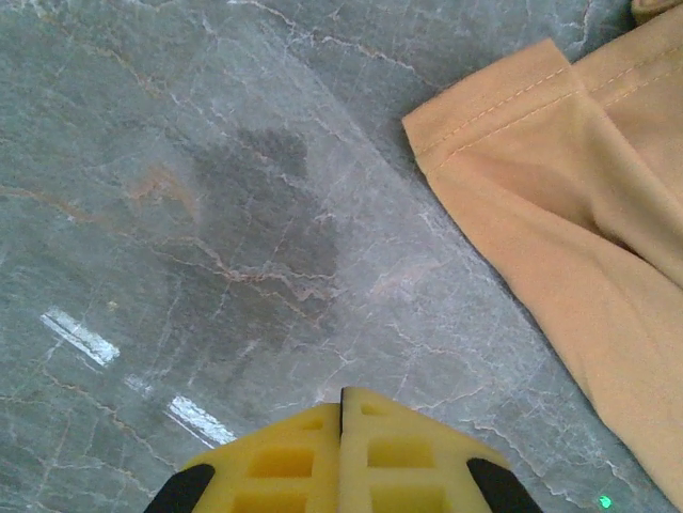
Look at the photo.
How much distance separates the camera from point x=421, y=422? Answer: I'd estimate 7.1 centimeters.
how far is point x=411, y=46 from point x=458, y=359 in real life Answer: ~10.1 centimeters
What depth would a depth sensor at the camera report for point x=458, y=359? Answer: That's 14.5 centimeters.
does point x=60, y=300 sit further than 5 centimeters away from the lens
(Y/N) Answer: Y
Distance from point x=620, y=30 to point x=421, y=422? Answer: Approximately 14.0 centimeters.
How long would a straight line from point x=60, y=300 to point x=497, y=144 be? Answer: Looks like 13.5 centimeters.
